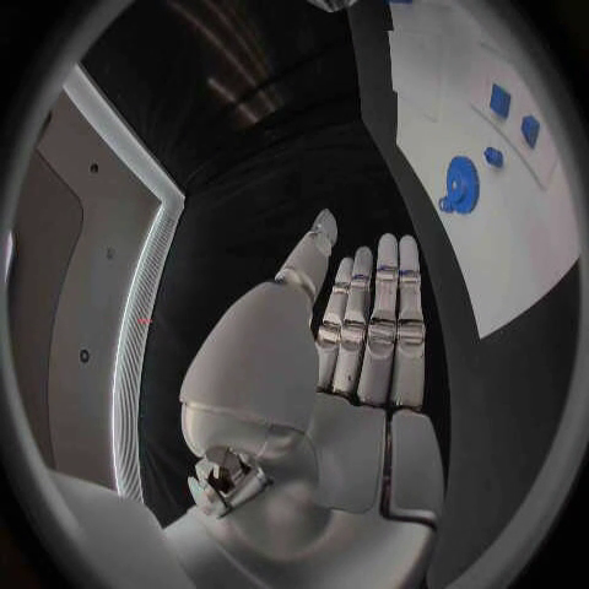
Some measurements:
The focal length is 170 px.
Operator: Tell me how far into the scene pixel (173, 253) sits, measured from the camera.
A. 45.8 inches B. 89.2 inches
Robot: A
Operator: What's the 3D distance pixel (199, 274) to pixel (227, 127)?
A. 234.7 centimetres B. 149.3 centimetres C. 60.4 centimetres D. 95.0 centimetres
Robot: D
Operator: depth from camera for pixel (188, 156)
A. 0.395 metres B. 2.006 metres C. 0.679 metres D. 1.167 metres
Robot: D
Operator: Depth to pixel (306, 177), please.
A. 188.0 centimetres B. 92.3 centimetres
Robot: B
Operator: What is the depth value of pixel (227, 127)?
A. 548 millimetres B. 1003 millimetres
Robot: B
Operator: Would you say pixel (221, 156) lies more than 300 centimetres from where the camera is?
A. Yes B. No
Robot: B
